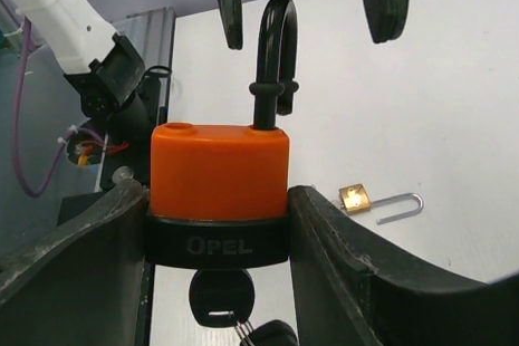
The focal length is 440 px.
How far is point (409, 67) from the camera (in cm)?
58.2
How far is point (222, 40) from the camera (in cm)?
71.3
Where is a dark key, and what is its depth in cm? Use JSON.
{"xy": [221, 295], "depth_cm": 14.0}
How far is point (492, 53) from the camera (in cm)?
56.4
